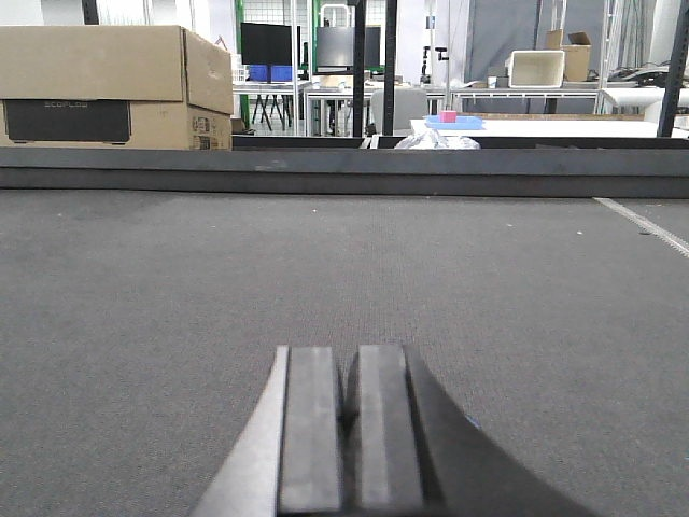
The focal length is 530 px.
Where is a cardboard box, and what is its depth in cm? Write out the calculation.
Position in the image: (127, 86)
Opposite edges: (116, 26), (116, 144)
Span in the image = 144 - 26 = 118 px
Real span ≈ 20.6 cm
Depth = focal length · real span / span in the image = 530 · 20.6 / 118 = 92.5 cm
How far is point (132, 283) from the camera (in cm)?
59.4
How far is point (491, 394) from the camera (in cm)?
39.3
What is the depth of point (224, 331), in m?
0.489
